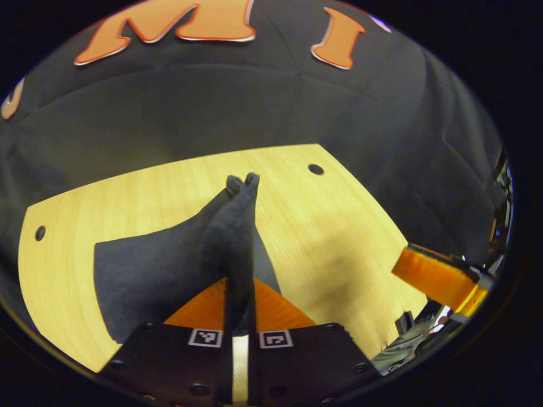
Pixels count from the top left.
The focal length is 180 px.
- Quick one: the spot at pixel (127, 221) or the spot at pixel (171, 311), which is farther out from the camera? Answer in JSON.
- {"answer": "spot at pixel (127, 221)"}
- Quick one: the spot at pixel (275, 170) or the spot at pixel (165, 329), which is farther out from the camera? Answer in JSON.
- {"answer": "spot at pixel (275, 170)"}
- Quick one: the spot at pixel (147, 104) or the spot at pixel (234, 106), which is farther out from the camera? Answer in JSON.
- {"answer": "spot at pixel (234, 106)"}
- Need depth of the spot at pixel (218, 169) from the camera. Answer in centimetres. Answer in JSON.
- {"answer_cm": 39.4}
